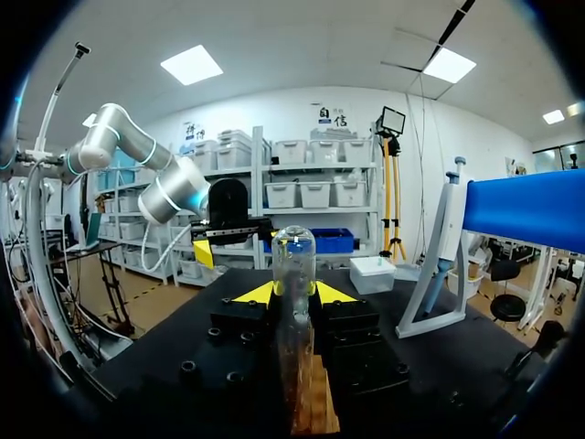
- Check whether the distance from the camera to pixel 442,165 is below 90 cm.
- no
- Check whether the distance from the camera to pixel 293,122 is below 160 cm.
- no
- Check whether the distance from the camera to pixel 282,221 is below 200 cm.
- no
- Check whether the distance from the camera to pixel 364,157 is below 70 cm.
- no
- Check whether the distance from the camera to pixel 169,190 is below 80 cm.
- yes
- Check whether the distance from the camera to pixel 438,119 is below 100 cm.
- no
